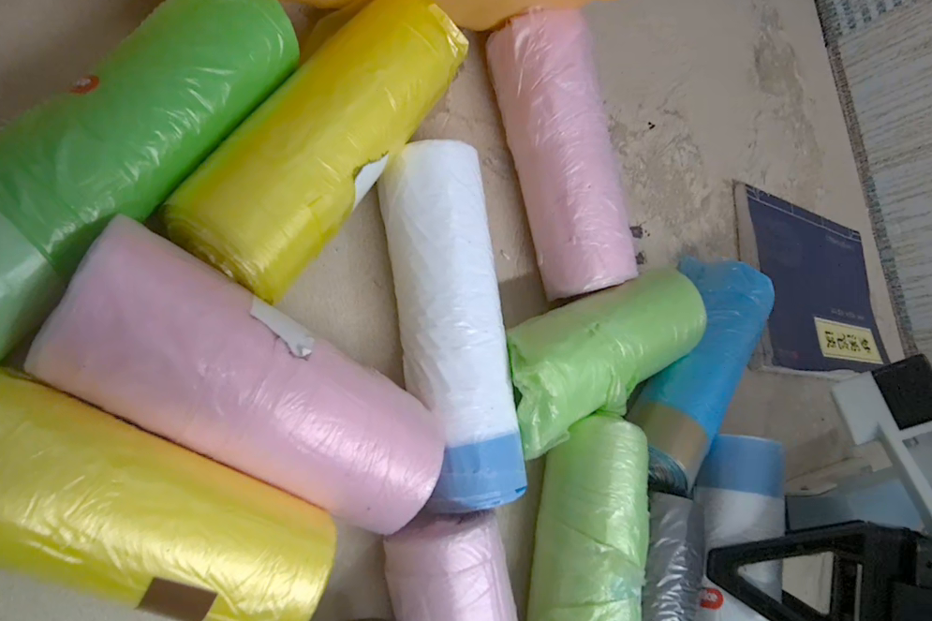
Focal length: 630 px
**Question:** What is the longest measurement of the pink roll located at (x=156, y=339)? Measure in cm. Answer in JSON.
**Answer:** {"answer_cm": 12.6}

**Question:** How far into the scene is the pink roll located at (x=156, y=339), counting from the camera? Measure in cm. Answer in JSON.
**Answer:** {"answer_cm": 18.1}

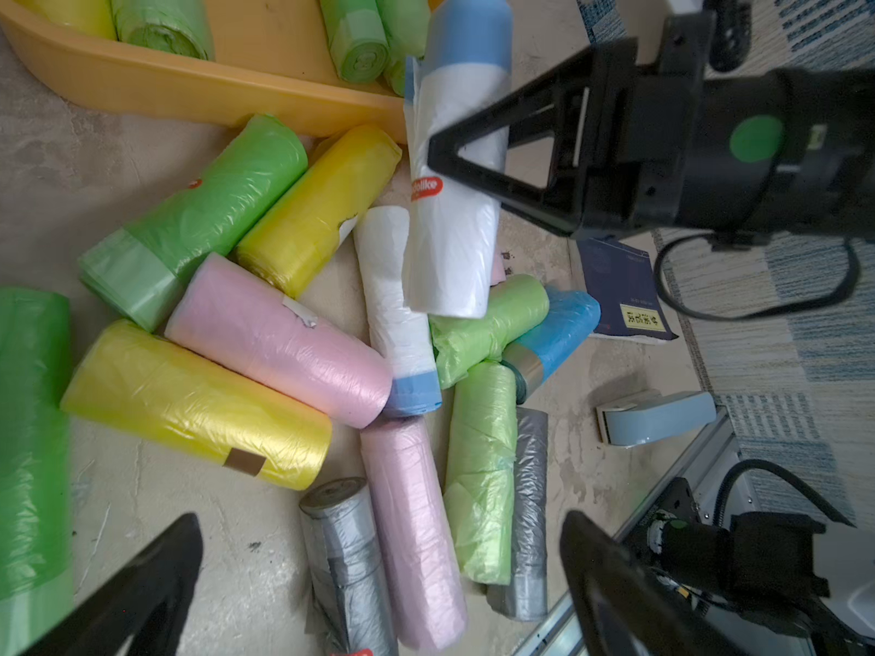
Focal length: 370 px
**Question:** How far into the scene is the pink roll located at (x=234, y=322), counting from the camera? Measure in cm. Answer in JSON.
**Answer:** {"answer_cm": 19.6}

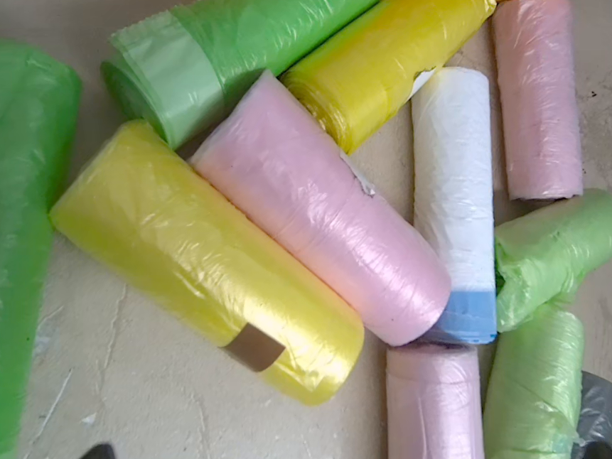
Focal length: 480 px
**Question:** How far into the scene is the bright green roll located at (x=561, y=241), counting from the camera? Measure in cm. Answer in JSON.
**Answer:** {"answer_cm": 28.8}

